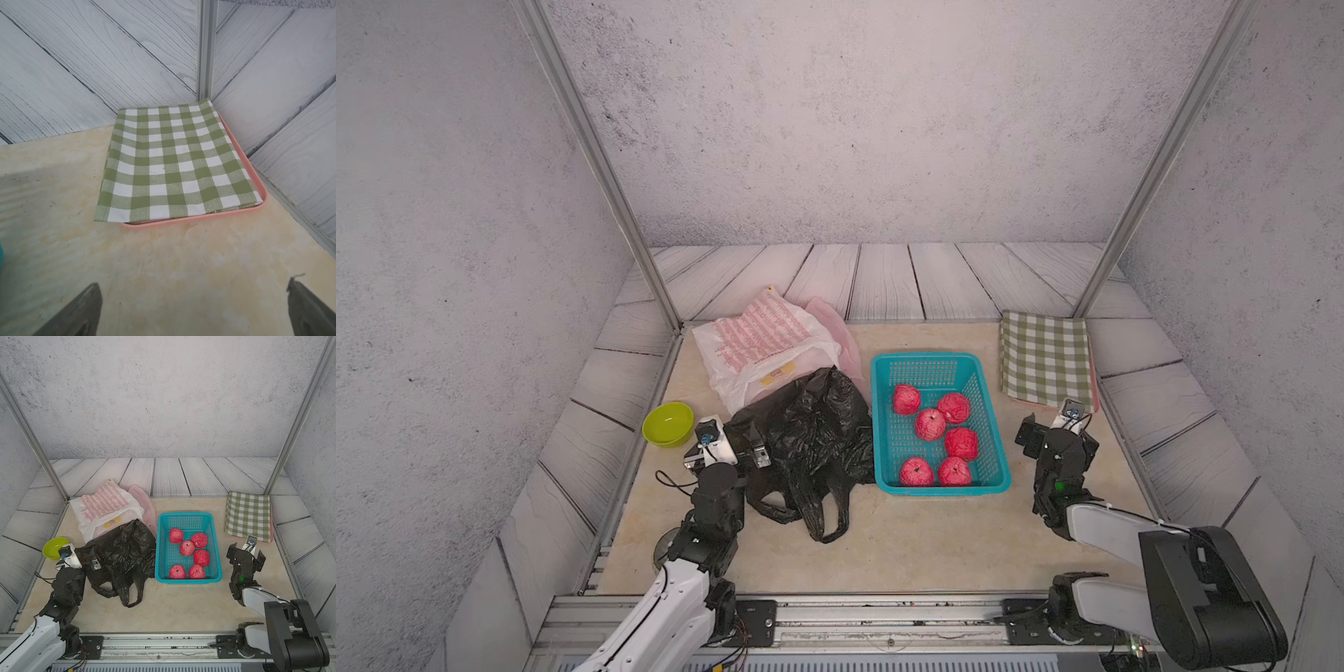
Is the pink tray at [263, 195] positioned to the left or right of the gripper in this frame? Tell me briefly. Right.
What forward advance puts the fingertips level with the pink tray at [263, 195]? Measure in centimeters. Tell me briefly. 17.1cm or so.
